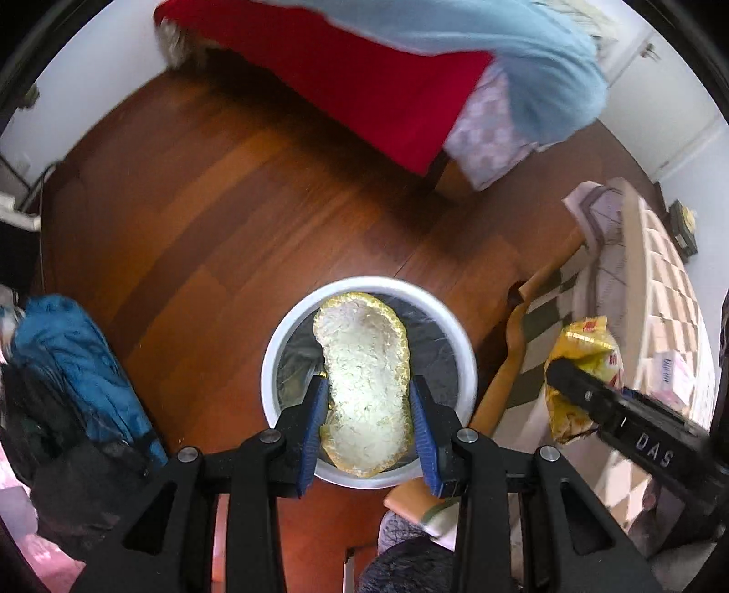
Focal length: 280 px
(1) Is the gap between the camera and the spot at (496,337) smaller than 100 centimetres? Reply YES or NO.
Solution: YES
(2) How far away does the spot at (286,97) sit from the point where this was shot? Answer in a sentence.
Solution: The camera is 73.5 centimetres from the spot at (286,97).
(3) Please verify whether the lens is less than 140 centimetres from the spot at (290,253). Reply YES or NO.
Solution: YES
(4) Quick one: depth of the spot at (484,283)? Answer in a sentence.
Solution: It's about 65.3 centimetres away.
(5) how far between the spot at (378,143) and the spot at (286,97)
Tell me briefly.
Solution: Just about 48.7 centimetres.
